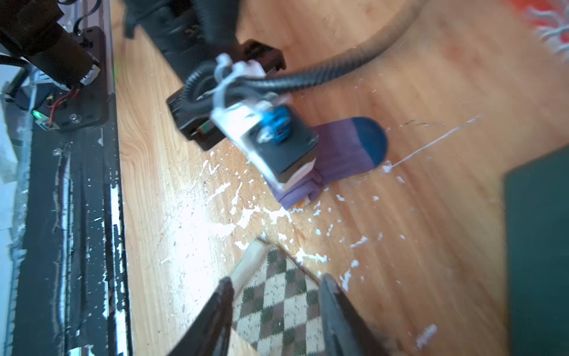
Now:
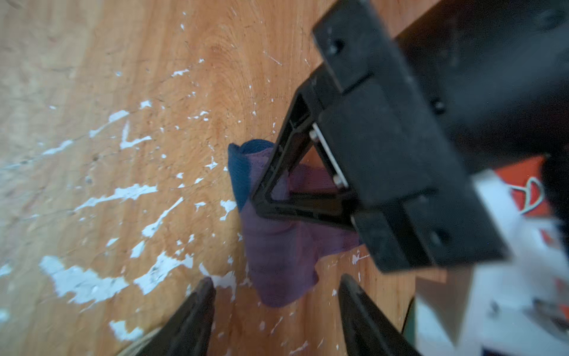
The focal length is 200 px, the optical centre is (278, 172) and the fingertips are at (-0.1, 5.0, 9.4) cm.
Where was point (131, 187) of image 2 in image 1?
[220, 187]
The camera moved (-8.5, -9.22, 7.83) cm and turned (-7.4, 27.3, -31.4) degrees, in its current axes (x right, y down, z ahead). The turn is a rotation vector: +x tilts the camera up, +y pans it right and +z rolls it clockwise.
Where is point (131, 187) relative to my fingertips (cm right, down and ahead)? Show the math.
Same point in image 1: (220, 187)
Lens distortion: small
Without the rotation = (220, 187) rotated by (7.4, -27.3, 31.4) degrees = (102, 88)
Disparity in y = 88 - 187 = -99 px
Pixels from centre = 88 - 172 = -84 px
Depth = (focal length × move down - pixels from centre × move ahead) / disparity = (200 × (-9.22) - (-84) × 7.83) / (-99) = (-1844 - (-657.72)) / (-99) = -1186.28 / (-99) = 12.0 cm
Right of the camera = (x - centre x) × depth / focal length = (131 - 278) × 12.0 / 200 = -8.8 cm
Down from the camera = (y - centre y) × depth / focal length = (187 - 172) × 12.0 / 200 = 0.9 cm
From the fingertips = (right, down, depth) - fingertips = (-8.8, 0.9, 12.0) - (-0.1, 5.0, 9.4) = (-8.7, -4.1, 2.6) cm
Would the fingertips close on that exact spot? no
